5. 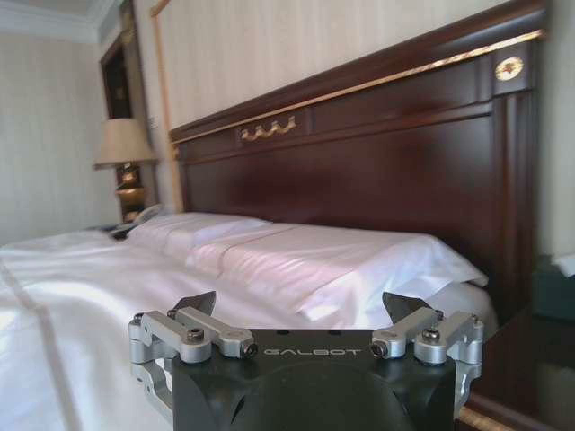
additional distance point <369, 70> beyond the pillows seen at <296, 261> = 0.8 feet
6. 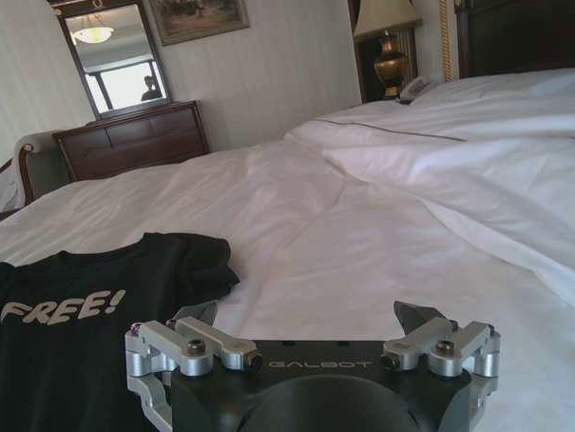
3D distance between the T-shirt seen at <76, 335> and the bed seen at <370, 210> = 1.5 feet
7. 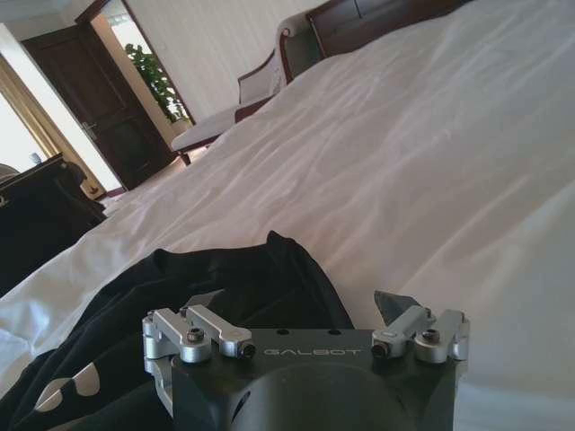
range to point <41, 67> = 12.8 feet
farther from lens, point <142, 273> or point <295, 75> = point <295, 75>
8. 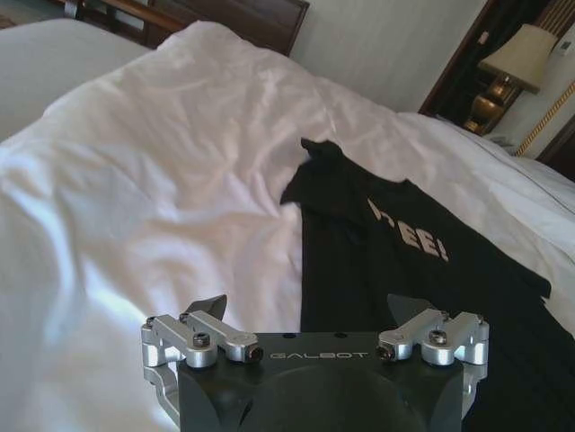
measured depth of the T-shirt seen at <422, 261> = 1.8 feet
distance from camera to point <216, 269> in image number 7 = 1.1 feet
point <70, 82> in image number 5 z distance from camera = 10.7 feet
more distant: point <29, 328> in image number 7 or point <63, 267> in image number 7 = point <63, 267> in image number 7
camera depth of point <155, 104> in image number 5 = 7.9 feet
